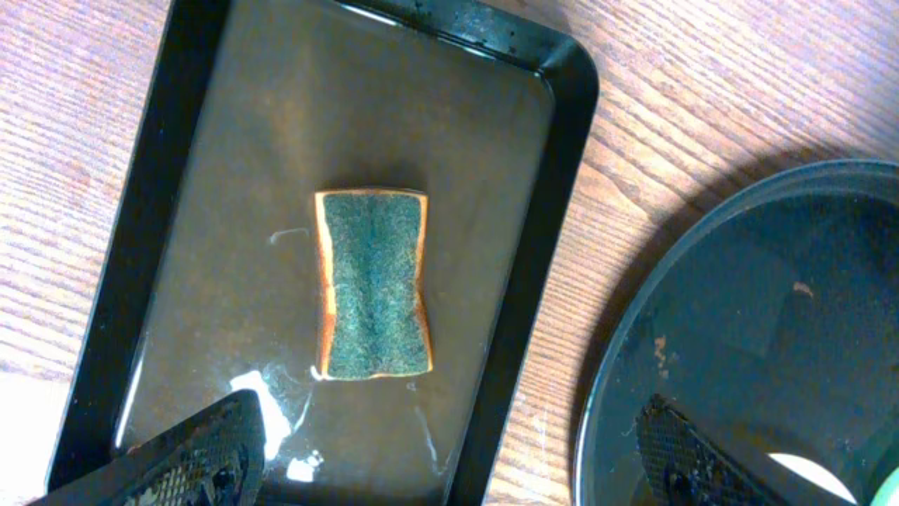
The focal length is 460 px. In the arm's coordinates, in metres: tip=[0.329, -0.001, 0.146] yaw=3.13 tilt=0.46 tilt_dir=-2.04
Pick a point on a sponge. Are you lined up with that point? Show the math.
Sponge: at (374, 286)
Spot straight below the gripper: (391, 308)
Error right in the picture ≈ -0.009 m
Error up in the picture ≈ 0.012 m
Picture right, in the arm's axes = (cos(yaw), sin(yaw)) = (cos(3.13), sin(3.13)) = (-1.000, 0.012)
Picture up, in the arm's axes = (-sin(yaw), cos(yaw)) = (-0.012, -1.000)
Move = error right × picture right + error up × picture up = -0.009 × (-1.000, 0.012) + 0.012 × (-0.012, -1.000) = (0.009, -0.012) m
New position = tip + move = (0.329, -0.001) + (0.009, -0.012) = (0.338, -0.013) m
Length of the move = √(0.009² + (-0.012)²) = 0.015 m
Lined up (within 0.02 m)? 0.015 < 0.02, so yes
